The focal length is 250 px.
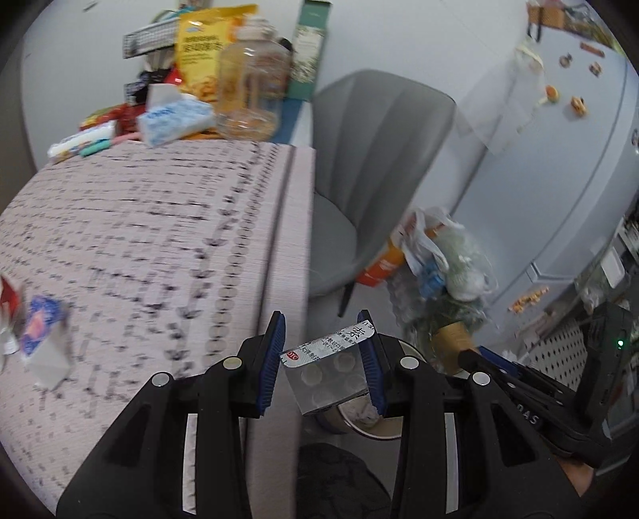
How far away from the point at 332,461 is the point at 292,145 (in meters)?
0.495

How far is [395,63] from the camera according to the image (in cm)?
60.4

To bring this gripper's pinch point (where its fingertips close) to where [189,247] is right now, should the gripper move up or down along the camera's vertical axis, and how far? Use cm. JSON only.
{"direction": "up", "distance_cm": 4.3}

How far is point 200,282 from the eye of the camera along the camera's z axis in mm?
189

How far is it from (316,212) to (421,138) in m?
0.398

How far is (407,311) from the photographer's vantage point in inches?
38.63

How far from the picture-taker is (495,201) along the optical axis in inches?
29.85

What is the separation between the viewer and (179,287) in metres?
0.181

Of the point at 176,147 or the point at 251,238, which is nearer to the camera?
the point at 251,238

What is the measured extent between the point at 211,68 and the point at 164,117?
204 mm

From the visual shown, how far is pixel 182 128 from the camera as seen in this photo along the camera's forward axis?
34.9cm

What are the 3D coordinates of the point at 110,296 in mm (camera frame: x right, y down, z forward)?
(-185, 36, 156)

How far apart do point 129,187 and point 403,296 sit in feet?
3.375

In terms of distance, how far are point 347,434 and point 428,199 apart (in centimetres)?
103.3

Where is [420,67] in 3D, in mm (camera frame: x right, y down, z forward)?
(345, -644, 601)

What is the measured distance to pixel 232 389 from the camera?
0.220 feet

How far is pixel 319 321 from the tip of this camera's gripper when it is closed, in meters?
0.895

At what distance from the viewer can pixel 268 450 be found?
118 millimetres

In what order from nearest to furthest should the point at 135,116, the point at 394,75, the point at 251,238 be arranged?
the point at 251,238, the point at 135,116, the point at 394,75

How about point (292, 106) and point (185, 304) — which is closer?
point (185, 304)

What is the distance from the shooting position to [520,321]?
83.1cm

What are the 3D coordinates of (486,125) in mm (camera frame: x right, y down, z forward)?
(633, -493, 671)

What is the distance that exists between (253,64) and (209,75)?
214mm

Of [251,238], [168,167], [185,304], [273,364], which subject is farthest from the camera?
[168,167]

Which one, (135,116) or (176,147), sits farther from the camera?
(135,116)

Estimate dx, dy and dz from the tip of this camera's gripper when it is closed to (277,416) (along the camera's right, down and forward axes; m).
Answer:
(-0.027, 0.071, 0.005)

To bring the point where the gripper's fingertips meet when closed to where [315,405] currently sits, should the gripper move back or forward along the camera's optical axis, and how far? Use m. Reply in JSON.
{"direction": "back", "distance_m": 0.023}
